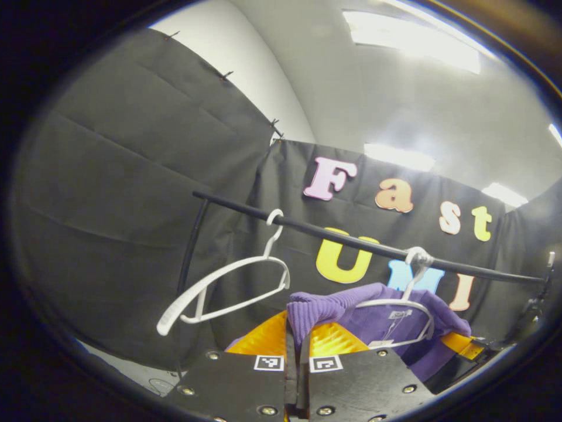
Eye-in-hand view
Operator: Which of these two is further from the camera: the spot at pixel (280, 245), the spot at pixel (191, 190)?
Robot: Looks like the spot at pixel (280, 245).
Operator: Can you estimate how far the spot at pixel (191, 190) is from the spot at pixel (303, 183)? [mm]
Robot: approx 684mm
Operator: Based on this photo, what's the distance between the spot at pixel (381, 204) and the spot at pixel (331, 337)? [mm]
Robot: My estimate is 1085mm.
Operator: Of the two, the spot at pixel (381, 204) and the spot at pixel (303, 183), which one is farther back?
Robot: The spot at pixel (303, 183).
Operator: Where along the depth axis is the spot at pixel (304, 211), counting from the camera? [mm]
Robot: It's 1117mm away.
